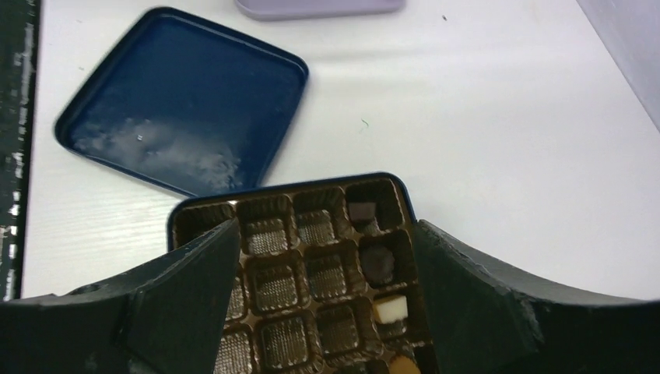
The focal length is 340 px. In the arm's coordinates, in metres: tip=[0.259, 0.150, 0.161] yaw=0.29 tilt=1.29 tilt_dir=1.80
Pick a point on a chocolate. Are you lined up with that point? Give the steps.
Chocolate: at (360, 209)
Spot straight below the gripper: (296, 268)
Error right in the image ≈ 0.054 m
Error up in the image ≈ 0.052 m
Image right, in the arm's axes = (cos(yaw), sin(yaw)) = (cos(0.29), sin(0.29)) = (0.958, 0.286)
Image up, in the arm's axes = (-sin(yaw), cos(yaw)) = (-0.286, 0.958)
Move = error right · image right + error up · image up = 0.054 · (0.958, 0.286) + 0.052 · (-0.286, 0.958) = (0.037, 0.065) m
New position = tip + move = (0.259, 0.150) + (0.037, 0.065) = (0.296, 0.215) m
Distance to move = √(0.037² + 0.065²) = 0.075 m
Lined up (within 0.02 m)? 0.075 ≥ 0.02, so no
